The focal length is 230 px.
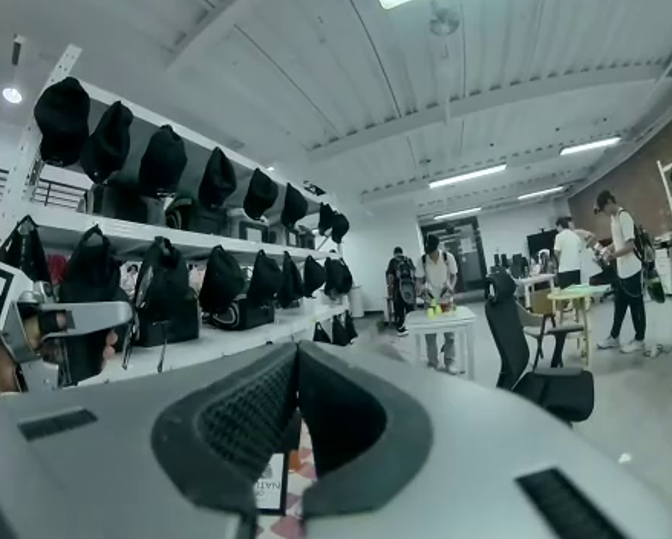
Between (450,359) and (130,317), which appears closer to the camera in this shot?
(130,317)

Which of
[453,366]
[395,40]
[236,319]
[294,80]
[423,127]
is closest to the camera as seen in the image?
[236,319]

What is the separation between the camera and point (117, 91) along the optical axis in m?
0.992

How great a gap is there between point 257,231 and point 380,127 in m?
1.970

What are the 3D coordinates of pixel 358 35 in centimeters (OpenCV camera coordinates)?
(23.8, -163.6, 115.8)

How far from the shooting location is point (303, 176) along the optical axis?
10.400ft

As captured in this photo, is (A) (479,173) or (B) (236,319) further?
(A) (479,173)

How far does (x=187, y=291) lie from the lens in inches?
23.92

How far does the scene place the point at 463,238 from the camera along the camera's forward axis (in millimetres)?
4878

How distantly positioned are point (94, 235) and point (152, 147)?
1.041 feet

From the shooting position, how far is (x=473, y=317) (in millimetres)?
1945

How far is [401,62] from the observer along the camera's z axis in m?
1.438

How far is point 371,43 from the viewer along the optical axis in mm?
1234

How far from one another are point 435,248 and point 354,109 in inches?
67.95

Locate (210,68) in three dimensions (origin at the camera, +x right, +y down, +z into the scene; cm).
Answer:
(-91.2, -151.0, 116.6)

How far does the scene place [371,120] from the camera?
2.220 metres

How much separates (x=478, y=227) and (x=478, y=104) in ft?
11.582

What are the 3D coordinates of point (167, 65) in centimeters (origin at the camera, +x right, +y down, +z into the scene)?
(-112.9, -138.9, 93.5)

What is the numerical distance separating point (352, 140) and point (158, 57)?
2110 mm

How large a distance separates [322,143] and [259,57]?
4.603ft

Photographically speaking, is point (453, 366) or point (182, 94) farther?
point (453, 366)

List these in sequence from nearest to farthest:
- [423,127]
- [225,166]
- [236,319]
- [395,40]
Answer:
[225,166] → [236,319] → [395,40] → [423,127]

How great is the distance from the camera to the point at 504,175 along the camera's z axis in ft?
13.282
